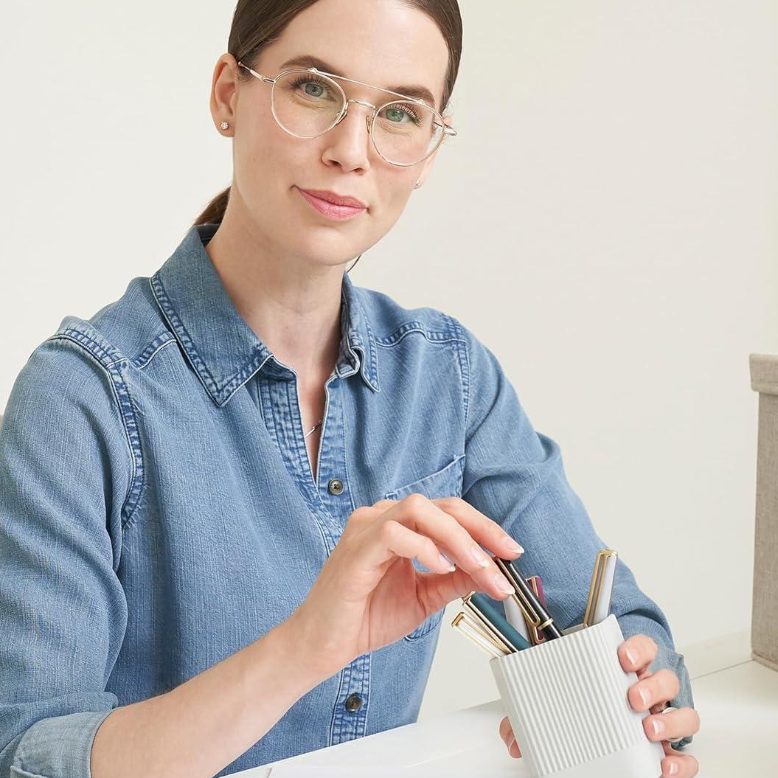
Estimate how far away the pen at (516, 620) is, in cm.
68.4
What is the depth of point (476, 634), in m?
0.674
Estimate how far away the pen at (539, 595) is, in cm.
70.9
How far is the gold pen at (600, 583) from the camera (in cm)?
68.5
